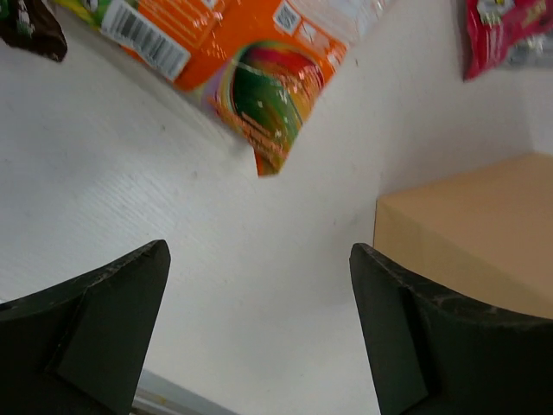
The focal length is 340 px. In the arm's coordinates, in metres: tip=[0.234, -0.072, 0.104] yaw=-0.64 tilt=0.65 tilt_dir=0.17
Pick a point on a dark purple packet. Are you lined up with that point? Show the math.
Dark purple packet: at (30, 26)
Spot straight below the gripper: (200, 187)
Gap right in the image ~ -0.069 m
Gap up in the image ~ 0.089 m
Image right, in the arm's axes = (cos(yaw), sin(yaw)) = (cos(-0.64), sin(-0.64)) = (0.802, -0.597)
Image up, in the arm's axes = (-sin(yaw), cos(yaw)) = (0.597, 0.802)
Move = gap right * image right + gap up * image up = -0.069 * (0.802, -0.597) + 0.089 * (0.597, 0.802) = (-0.002, 0.113) m
New position = tip + move = (0.234, -0.072) + (-0.002, 0.113) = (0.232, 0.041) m
Length of the move = sqrt((-0.002)**2 + 0.113**2) = 0.113 m
Lined up (within 0.02 m)? 0.113 >= 0.02, so no
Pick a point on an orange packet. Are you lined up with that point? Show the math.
Orange packet: at (250, 78)
Spot straight below the gripper: (200, 187)
Gap right in the image ~ 0.018 m
Gap up in the image ~ 0.067 m
Image right, in the arm's axes = (cos(yaw), sin(yaw)) = (cos(-0.64), sin(-0.64)) = (0.802, -0.597)
Image up, in the arm's axes = (-sin(yaw), cos(yaw)) = (0.597, 0.802)
Move = gap right * image right + gap up * image up = 0.018 * (0.802, -0.597) + 0.067 * (0.597, 0.802) = (0.054, 0.043) m
New position = tip + move = (0.234, -0.072) + (0.054, 0.043) = (0.288, -0.029) m
Length of the move = sqrt(0.054**2 + 0.043**2) = 0.069 m
Lined up (within 0.02 m)? 0.069 >= 0.02, so no
